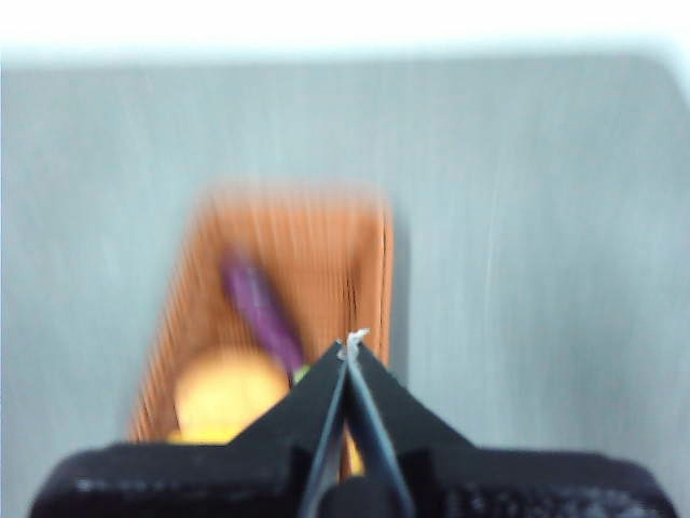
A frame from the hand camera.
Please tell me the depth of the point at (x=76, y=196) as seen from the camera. The range from the camera to the point at (x=76, y=196) is 57 cm.
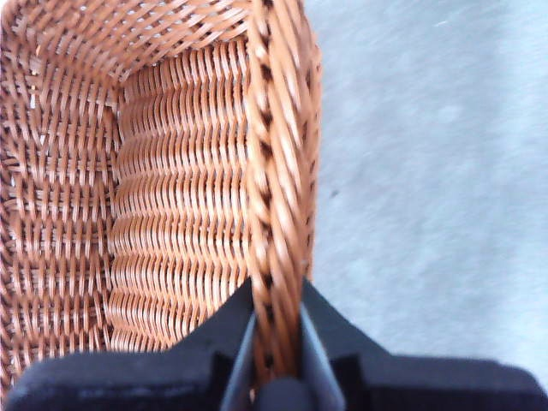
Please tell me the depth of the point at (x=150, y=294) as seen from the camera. The range from the camera to the point at (x=150, y=294) is 21 cm.
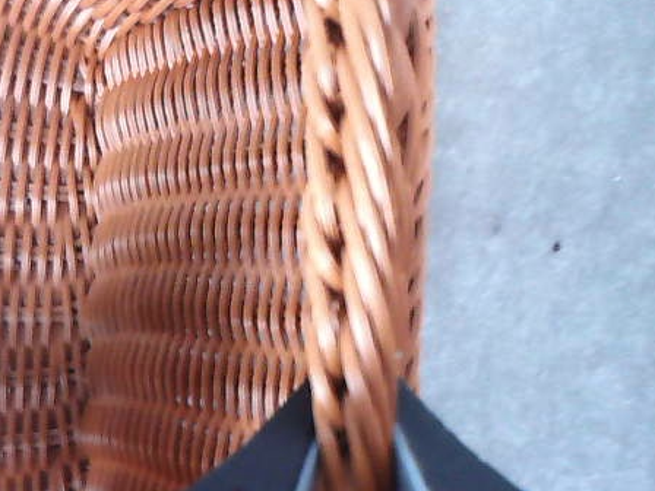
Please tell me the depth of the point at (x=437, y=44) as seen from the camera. The range from the camera to the point at (x=437, y=44) is 28 cm.
